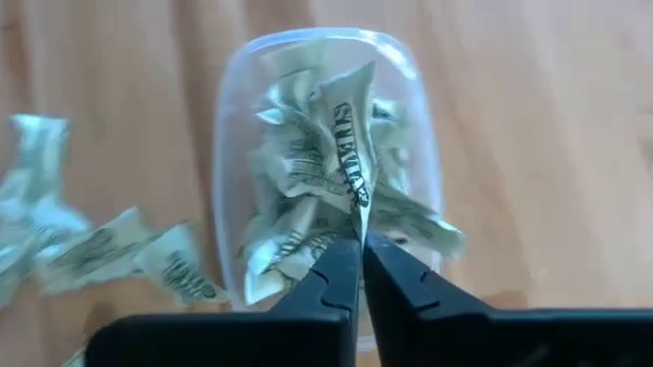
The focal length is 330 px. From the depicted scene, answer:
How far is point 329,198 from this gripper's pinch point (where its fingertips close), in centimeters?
3.7

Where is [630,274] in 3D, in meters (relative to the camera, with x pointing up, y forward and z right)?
(-0.053, 0.191, 0.175)

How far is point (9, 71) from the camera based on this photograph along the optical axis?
196 millimetres

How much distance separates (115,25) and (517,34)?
9.98 inches

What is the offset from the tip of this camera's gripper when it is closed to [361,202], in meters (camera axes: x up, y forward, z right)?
(0.012, 0.014, 0.001)

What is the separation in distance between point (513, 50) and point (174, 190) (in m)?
0.23

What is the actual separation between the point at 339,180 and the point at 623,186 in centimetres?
18.4

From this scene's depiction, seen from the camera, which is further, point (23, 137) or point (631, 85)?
point (631, 85)

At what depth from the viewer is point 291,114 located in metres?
0.15

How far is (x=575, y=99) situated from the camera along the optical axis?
206mm

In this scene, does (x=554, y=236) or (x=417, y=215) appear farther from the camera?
(x=554, y=236)

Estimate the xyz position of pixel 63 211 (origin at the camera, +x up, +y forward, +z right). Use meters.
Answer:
(-0.015, 0.180, -0.147)

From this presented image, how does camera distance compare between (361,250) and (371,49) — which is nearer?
(361,250)

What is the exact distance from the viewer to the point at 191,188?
0.622 feet

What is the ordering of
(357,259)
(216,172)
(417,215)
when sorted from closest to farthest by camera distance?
(357,259), (417,215), (216,172)

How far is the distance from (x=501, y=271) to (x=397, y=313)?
0.492ft

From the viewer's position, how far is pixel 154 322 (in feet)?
0.12

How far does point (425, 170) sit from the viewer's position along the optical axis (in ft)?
0.63

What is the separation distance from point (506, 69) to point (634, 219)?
11.8cm

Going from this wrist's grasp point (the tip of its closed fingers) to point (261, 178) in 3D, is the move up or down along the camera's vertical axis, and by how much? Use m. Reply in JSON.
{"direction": "up", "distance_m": 0.021}

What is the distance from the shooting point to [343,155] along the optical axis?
13.4 cm

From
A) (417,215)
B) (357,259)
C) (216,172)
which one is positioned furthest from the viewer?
(216,172)

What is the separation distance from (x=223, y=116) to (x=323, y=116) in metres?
0.08

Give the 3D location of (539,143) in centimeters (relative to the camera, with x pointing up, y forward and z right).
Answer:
(2.5, 20.1, 12.8)

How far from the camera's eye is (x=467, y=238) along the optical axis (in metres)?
0.19

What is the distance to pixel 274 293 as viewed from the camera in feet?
0.49

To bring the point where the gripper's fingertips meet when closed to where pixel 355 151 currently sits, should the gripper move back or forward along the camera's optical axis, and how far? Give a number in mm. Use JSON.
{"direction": "forward", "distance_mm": 23}
